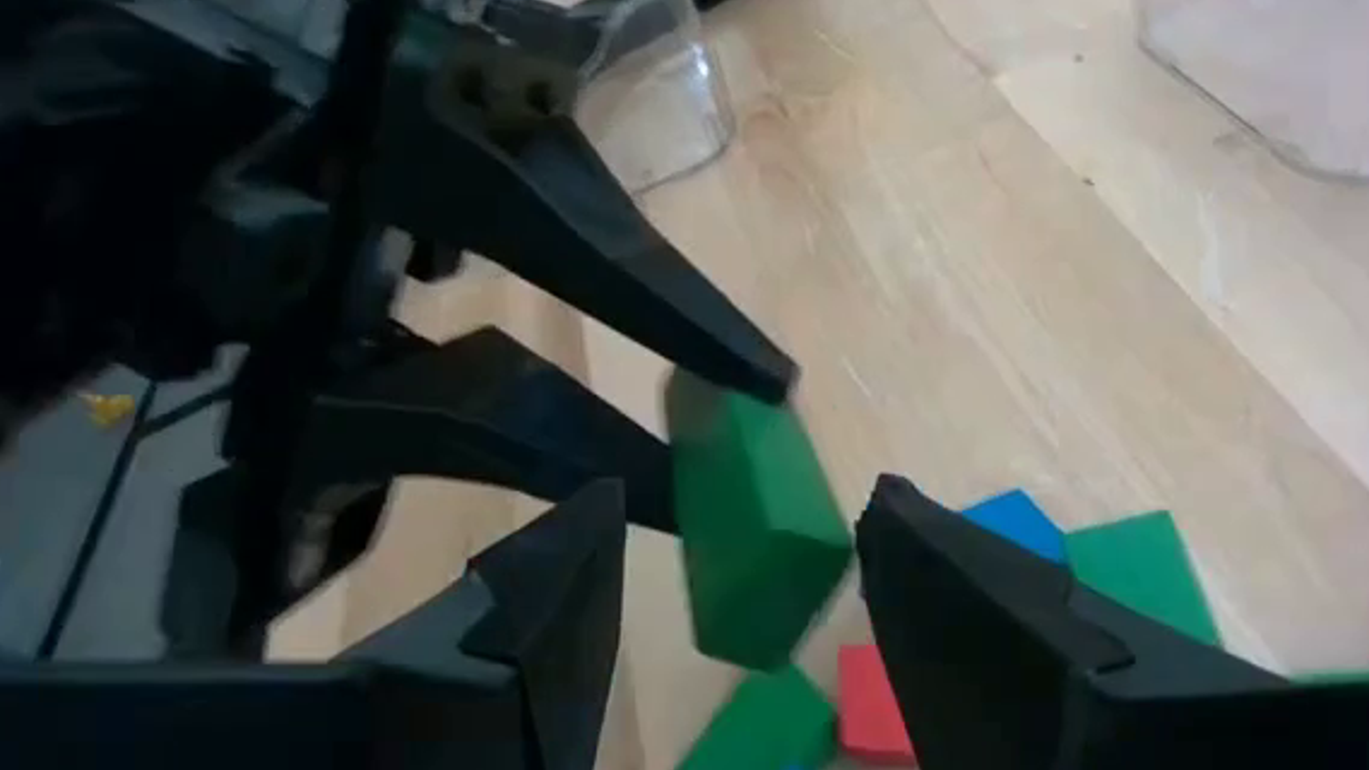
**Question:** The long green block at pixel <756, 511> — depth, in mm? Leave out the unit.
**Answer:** 115

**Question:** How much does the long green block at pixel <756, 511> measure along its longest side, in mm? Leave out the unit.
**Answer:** 44

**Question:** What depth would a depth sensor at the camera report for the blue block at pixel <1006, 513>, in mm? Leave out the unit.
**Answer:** 255

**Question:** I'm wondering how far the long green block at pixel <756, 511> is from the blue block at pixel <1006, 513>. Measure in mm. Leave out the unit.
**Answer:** 172

